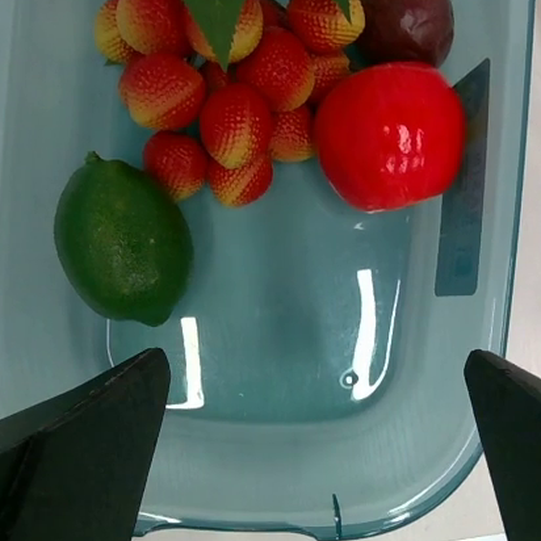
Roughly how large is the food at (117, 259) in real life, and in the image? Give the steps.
Actual size ≈ 7.7 cm
Edges: (102, 315), (142, 172)
Apparent size = √((142 − 102)² + (315 − 172)²) = 148 px
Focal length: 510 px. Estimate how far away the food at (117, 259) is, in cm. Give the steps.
Distance = focal length × actual size / apparent size = 510 × 7.7 / 148 = 26.5 cm
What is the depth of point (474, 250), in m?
0.260
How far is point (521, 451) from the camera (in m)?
0.112
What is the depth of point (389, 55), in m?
0.283
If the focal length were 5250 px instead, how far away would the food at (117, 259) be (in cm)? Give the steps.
Distance = focal length × actual size / apparent size = 5250 × 7.7 / 148 = 273.1 cm
